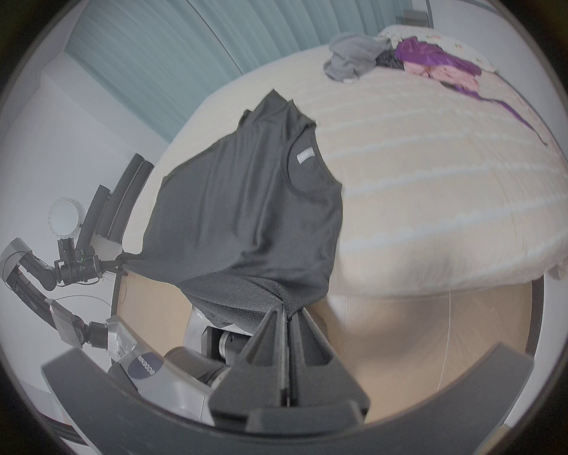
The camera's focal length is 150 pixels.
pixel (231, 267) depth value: 21.8 cm
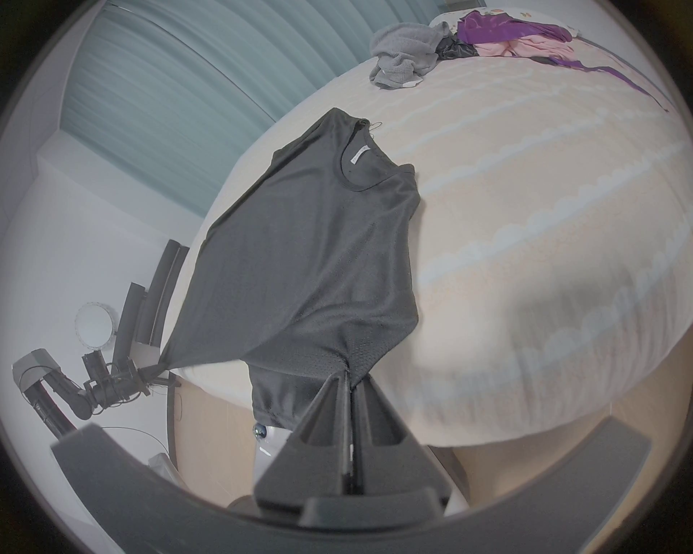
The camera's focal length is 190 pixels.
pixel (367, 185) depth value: 18.0 cm
